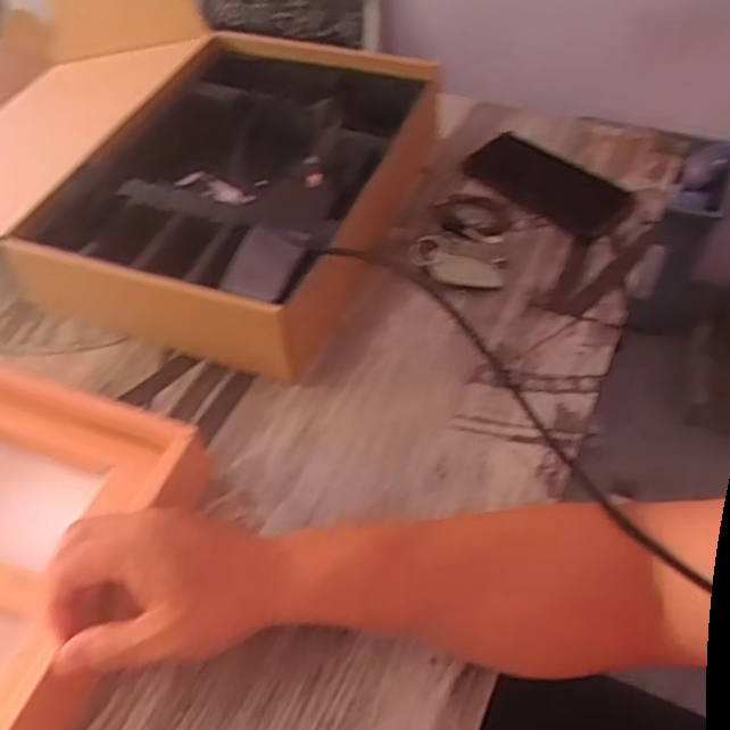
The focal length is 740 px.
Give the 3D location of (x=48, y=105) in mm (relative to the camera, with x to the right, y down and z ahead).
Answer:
(-416, -342, 977)

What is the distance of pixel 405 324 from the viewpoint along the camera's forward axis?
624 millimetres

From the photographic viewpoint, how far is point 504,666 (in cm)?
42.6

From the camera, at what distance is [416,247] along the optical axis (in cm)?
65.6

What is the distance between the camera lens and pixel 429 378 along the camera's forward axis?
0.594 m

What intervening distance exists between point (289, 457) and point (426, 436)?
0.341 feet

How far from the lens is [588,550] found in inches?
16.43

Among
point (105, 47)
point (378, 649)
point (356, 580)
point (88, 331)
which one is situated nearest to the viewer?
point (356, 580)

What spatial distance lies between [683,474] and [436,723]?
1.019 m

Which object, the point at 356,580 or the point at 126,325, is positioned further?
the point at 126,325

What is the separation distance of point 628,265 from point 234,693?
47.6 centimetres

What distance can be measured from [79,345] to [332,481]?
0.268 meters

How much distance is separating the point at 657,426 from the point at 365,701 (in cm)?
109.2

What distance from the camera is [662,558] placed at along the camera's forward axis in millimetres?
405

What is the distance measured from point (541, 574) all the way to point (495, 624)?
38 mm

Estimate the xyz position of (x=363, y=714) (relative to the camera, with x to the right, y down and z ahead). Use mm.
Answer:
(-1, 208, 441)

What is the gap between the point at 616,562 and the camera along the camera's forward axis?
1.359 ft

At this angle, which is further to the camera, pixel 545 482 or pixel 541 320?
pixel 541 320

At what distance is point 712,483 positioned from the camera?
128.8 cm

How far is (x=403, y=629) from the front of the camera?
417 mm

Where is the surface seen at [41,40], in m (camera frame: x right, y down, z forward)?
(-0.401, -0.402, 0.921)

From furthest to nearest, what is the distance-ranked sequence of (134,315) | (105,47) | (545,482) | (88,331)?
(105,47) > (88,331) > (134,315) > (545,482)

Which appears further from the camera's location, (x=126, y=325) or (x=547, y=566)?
(x=126, y=325)
